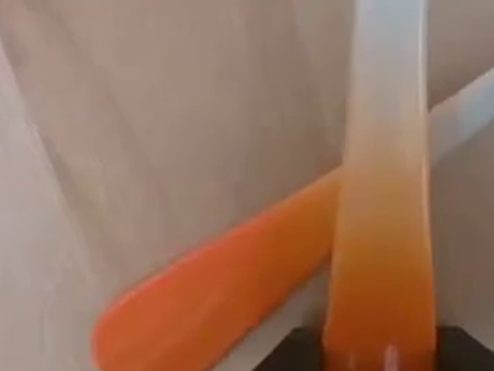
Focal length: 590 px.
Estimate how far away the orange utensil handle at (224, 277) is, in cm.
10.5
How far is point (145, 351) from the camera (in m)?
0.105
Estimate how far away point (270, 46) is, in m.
0.091
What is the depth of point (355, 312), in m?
0.099
